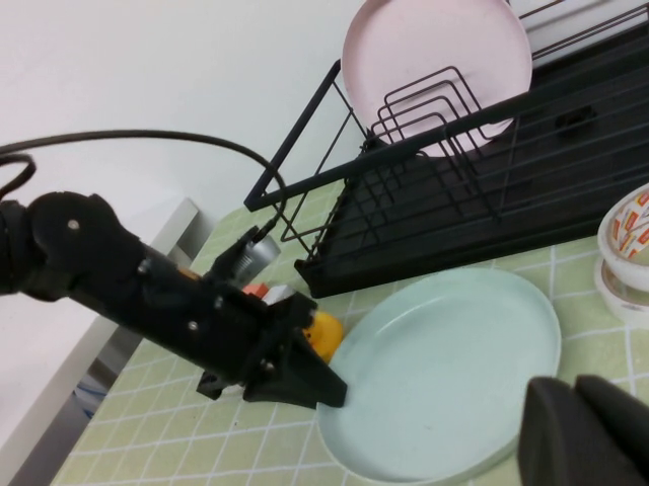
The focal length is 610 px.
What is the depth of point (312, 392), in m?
0.467
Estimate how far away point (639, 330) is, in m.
0.386
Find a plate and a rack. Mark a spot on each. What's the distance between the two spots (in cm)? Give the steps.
Plate: pixel (400, 41), depth ≈ 62.0 cm
Rack: pixel (413, 213), depth ≈ 60.4 cm
Gap in the image plane ≈ 17.4 cm
Depth gap = 62.0 - 60.4 = 1.6 cm
Total distance = √(gap in the image plane² + depth gap²) = √(17.4² + 1.6²) = 17.5 cm
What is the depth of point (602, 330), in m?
0.400
